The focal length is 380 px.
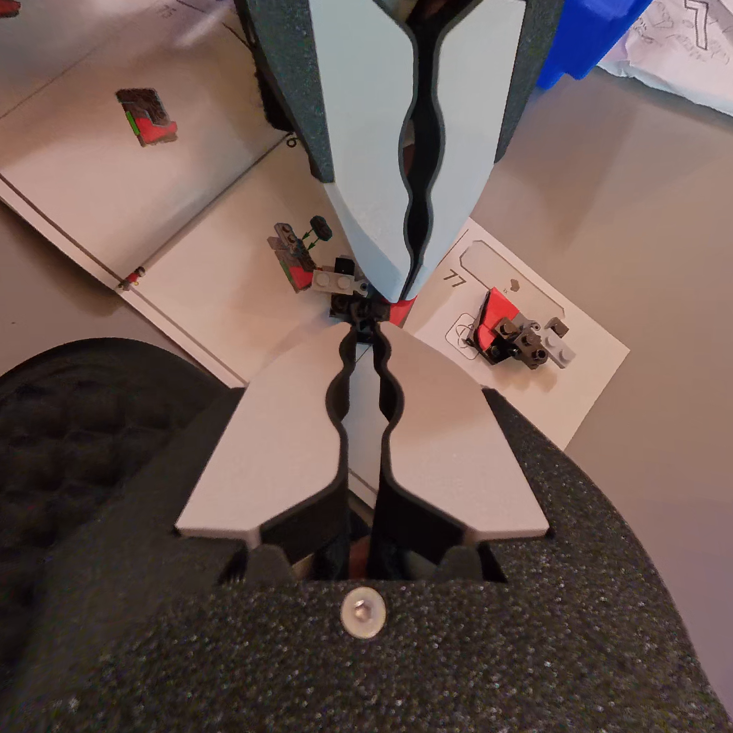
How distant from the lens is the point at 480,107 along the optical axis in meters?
0.109

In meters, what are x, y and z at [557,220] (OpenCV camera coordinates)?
(0.093, -0.072, 0.178)

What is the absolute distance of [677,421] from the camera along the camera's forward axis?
0.565 ft

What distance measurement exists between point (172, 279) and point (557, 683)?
161mm

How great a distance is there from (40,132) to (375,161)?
0.135 meters

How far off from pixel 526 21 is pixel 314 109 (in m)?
0.066

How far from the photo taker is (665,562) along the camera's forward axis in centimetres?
16.2

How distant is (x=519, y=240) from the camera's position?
0.570ft

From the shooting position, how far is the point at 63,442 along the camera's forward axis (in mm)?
121

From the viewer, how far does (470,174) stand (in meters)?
0.120

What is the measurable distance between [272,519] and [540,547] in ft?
0.146

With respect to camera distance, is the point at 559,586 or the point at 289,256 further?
the point at 289,256

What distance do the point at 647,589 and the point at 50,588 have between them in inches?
5.92

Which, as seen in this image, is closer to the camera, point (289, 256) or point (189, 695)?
point (189, 695)

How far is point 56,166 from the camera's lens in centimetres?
13.4

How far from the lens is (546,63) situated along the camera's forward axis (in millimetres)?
169

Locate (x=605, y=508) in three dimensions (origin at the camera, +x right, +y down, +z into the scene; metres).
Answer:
(0.042, 0.025, 0.067)

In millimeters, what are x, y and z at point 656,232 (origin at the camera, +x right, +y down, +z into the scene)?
(146, -68, 185)

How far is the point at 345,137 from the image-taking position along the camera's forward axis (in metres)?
0.100

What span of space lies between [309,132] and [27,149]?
0.119m
